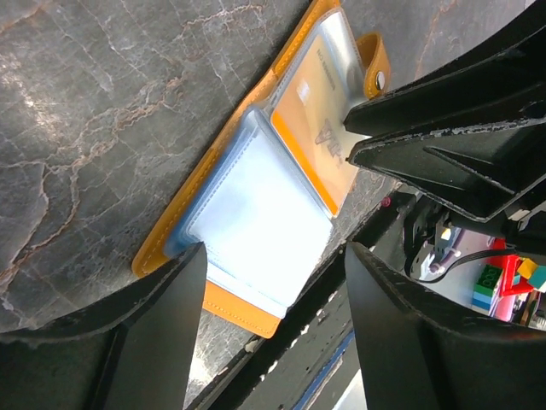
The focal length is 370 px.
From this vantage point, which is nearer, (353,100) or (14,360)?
(14,360)

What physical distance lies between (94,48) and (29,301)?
0.081 meters

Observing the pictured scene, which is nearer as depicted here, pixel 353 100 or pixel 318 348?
pixel 353 100

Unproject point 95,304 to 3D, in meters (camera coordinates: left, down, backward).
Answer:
(0.041, 0.023, -0.087)

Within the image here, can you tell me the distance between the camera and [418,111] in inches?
7.44

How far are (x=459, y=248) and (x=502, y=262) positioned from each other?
0.298 meters

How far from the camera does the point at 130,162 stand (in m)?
0.129

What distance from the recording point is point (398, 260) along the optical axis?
1.142 feet

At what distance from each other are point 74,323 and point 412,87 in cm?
17.6

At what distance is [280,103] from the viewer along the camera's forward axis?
16.1cm

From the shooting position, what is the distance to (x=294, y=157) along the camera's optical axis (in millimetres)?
177

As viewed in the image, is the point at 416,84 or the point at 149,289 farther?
the point at 416,84

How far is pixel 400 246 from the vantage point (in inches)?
13.46

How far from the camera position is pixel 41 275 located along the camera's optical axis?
11.7cm

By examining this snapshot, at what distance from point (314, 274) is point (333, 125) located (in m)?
0.112

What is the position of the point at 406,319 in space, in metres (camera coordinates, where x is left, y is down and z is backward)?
(-0.028, 0.024, -0.077)

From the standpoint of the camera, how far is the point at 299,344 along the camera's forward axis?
0.247m

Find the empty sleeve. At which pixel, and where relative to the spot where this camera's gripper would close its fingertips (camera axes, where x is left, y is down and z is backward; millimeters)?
(255, 222), offset (9, -11, -20)
